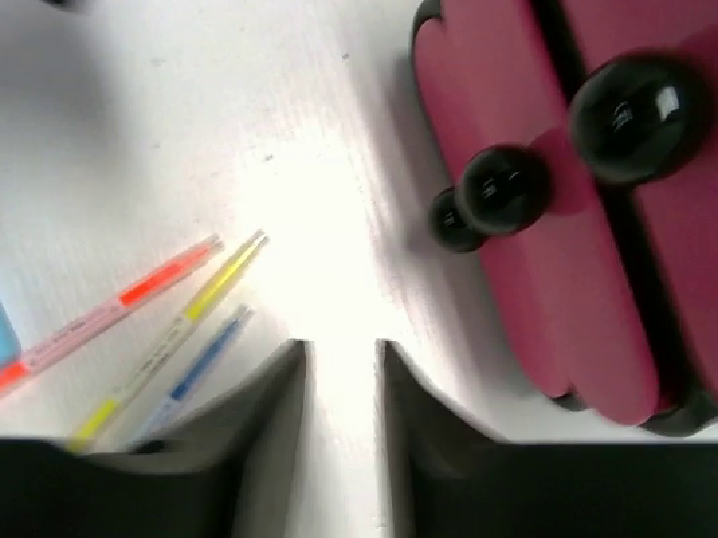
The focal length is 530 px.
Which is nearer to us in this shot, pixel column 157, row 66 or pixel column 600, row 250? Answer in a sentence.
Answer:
Pixel column 600, row 250 is closer to the camera.
